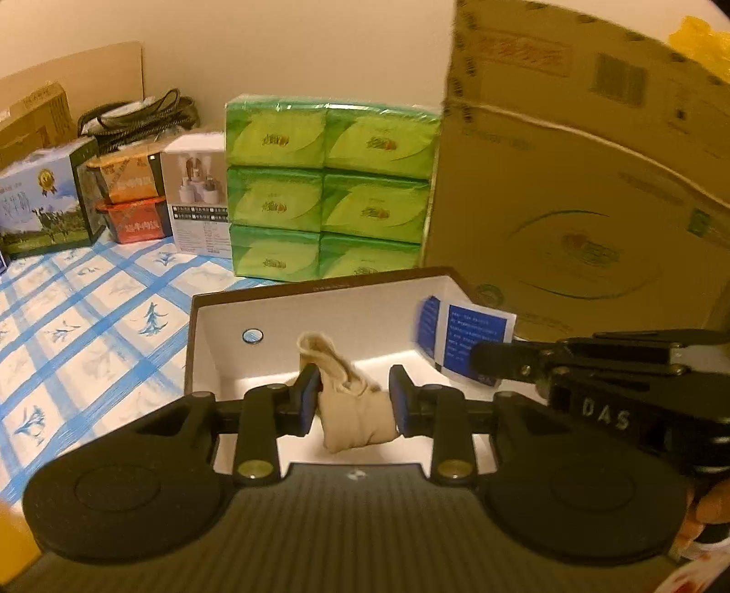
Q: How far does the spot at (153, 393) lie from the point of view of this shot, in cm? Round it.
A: 31
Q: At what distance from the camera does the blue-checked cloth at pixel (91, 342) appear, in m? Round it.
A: 0.35
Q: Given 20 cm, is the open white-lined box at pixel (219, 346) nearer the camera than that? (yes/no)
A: No
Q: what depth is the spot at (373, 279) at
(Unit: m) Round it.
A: 0.31
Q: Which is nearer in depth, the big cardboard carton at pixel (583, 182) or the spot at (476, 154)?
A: big cardboard carton at pixel (583, 182)
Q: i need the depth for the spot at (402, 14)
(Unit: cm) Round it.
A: 70
